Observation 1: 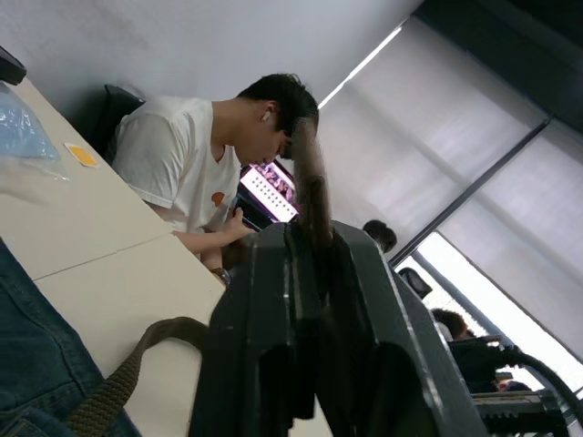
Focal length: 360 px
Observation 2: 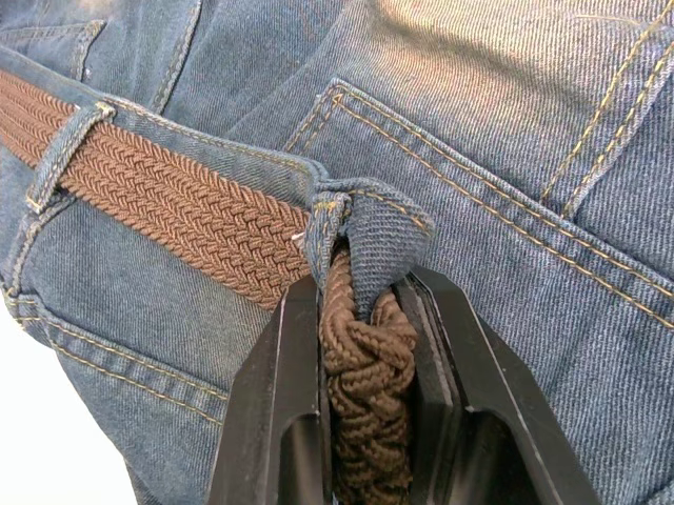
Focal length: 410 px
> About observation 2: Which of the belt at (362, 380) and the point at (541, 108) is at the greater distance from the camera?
The point at (541, 108) is farther.
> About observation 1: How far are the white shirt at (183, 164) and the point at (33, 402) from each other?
Around 655 millimetres, point to point.
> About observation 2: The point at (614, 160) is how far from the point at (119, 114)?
147 millimetres
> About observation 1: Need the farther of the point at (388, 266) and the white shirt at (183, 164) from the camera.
It's the white shirt at (183, 164).
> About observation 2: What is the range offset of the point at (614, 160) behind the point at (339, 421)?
That's about 34 millimetres.
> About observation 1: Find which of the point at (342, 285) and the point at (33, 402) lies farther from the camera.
The point at (33, 402) sits farther back.
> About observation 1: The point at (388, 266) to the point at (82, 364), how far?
That's roughly 271 millimetres.
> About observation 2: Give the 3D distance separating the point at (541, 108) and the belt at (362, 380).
Straight line: 86 millimetres.
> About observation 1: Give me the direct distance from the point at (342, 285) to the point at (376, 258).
I get 9 millimetres.
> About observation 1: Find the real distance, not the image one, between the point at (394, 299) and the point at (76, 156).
588 millimetres
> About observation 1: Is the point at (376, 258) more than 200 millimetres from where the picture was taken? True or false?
false
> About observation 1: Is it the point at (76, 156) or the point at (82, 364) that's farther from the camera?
Farther: the point at (76, 156)
